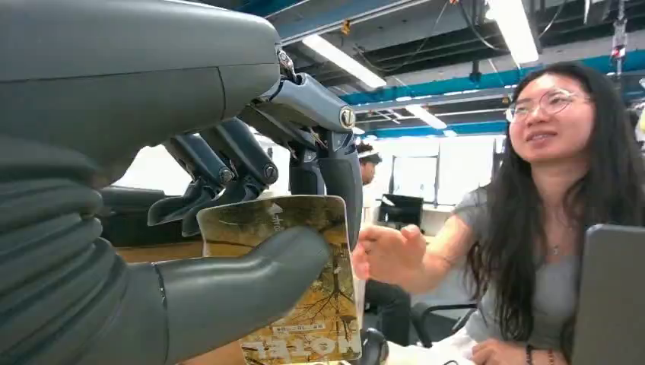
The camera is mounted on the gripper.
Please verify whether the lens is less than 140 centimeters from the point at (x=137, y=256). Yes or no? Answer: Yes
